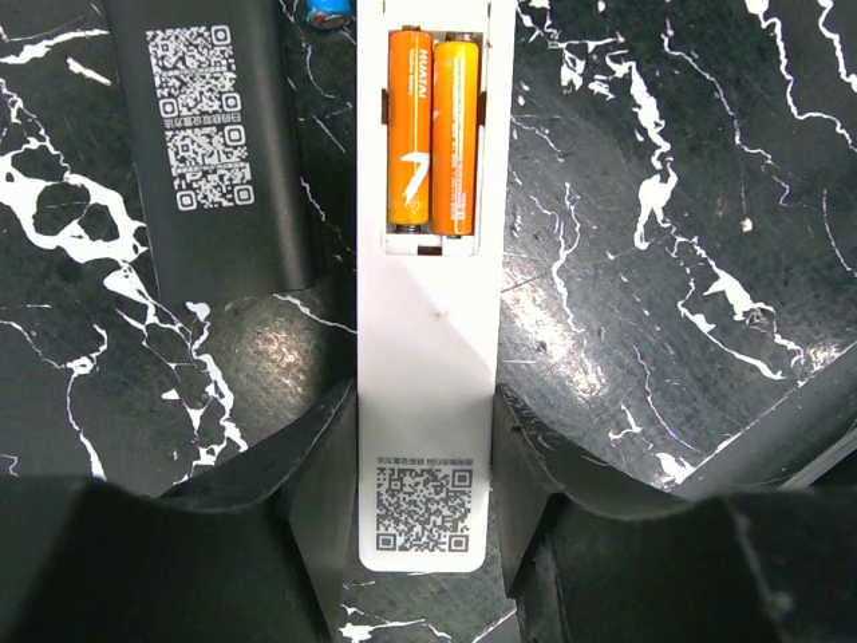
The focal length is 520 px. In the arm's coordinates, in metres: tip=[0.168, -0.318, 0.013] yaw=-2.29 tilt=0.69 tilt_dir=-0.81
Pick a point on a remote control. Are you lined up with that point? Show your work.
Remote control: at (425, 336)
Spot straight below the gripper: (423, 394)
Offset right in the picture ≈ -0.001 m
Offset up in the picture ≈ 0.019 m
Picture right, in the arm's axes = (cos(yaw), sin(yaw)) = (cos(-2.29), sin(-2.29)) = (-0.659, -0.752)
Picture up, in the arm's axes = (-sin(yaw), cos(yaw)) = (0.752, -0.659)
Move = offset right × picture right + offset up × picture up = -0.001 × (-0.659, -0.752) + 0.019 × (0.752, -0.659) = (0.015, -0.012) m
Goal = tip + move = (0.168, -0.318) + (0.015, -0.012) = (0.183, -0.330) m
Distance to move = √(0.015² + (-0.012)²) = 0.019 m
Lined up (within 0.02 m)? 0.019 < 0.02, so yes
